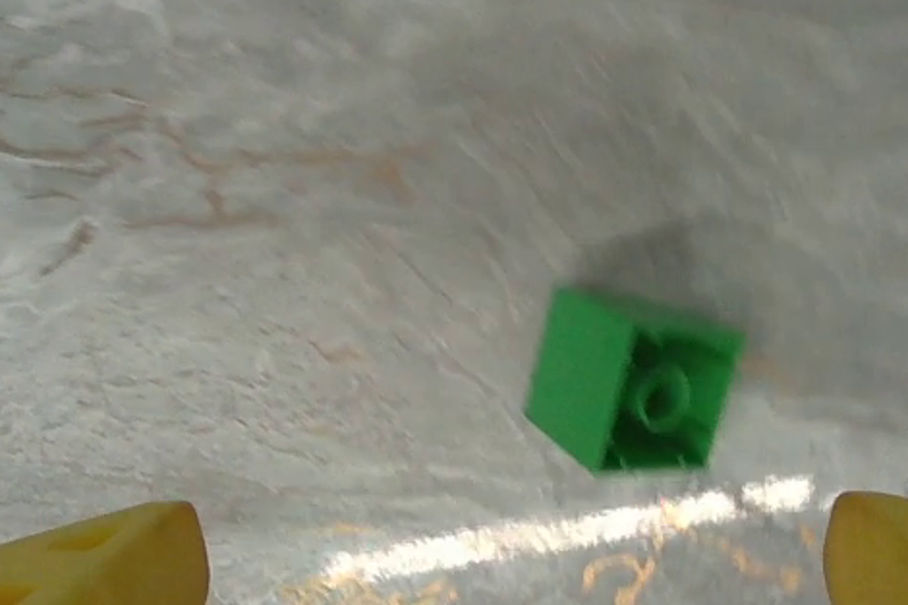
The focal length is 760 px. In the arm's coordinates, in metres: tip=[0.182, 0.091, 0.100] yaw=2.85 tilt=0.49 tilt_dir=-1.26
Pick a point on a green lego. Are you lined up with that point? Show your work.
Green lego: pixel (632, 375)
Where the gripper would land: (599, 419)
Gap right in the picture ≈ 0.005 m
Gap up in the picture ≈ 0.007 m
Picture right, in the arm's axes = (cos(yaw), sin(yaw)) = (cos(2.85), sin(2.85)) = (-0.958, 0.287)
Picture up, in the arm's axes = (-sin(yaw), cos(yaw)) = (-0.287, -0.958)
Move = gap right × picture right + gap up × picture up = 0.005 × (-0.958, 0.287) + 0.007 × (-0.287, -0.958) = (-0.007, -0.005) m
Target = tip + move = (0.182, 0.091) + (-0.007, -0.005) = (0.175, 0.086) m
Length of the move = √((-0.007)² + (-0.005)²) = 0.009 m
Lined up (within 0.02 m)? 0.009 < 0.02, so yes
